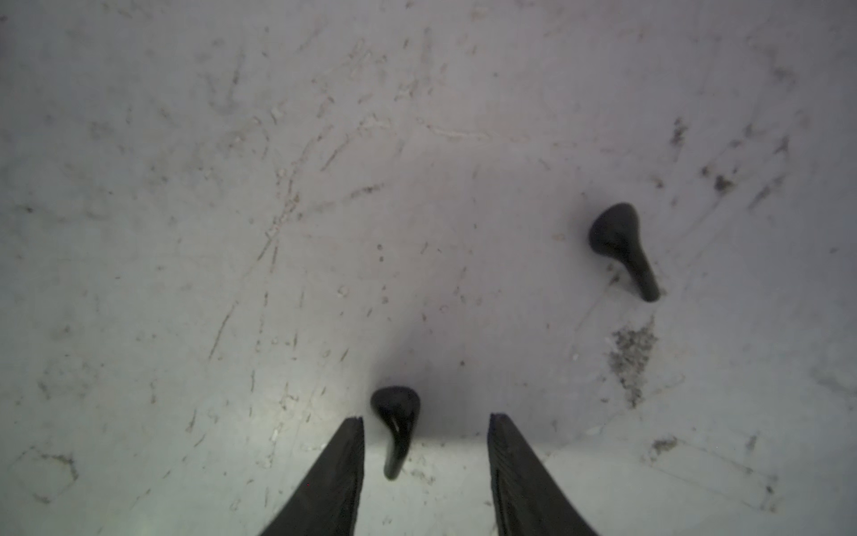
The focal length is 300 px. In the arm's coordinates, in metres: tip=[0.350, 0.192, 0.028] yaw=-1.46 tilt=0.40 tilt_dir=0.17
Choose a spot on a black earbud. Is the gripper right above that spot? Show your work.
Black earbud: pixel (614, 233)
Where the gripper would land: (425, 412)
Gap right in the image: about 0.057 m
Gap up in the image: about 0.059 m
Image right, in the arm's axes = (cos(yaw), sin(yaw)) = (cos(-1.46), sin(-1.46)) = (0.111, -0.994)
Image up, in the arm's axes = (-sin(yaw), cos(yaw)) = (0.994, 0.111)
Move = gap right * image right + gap up * image up = 0.057 * (0.111, -0.994) + 0.059 * (0.994, 0.111) = (0.065, -0.050) m
Target = tip + move = (0.350, 0.192) + (0.065, -0.050) = (0.415, 0.142) m
Distance to move = sqrt(0.065^2 + (-0.050)^2) = 0.082 m
Lined up (within 0.02 m)? 0.082 >= 0.02, so no
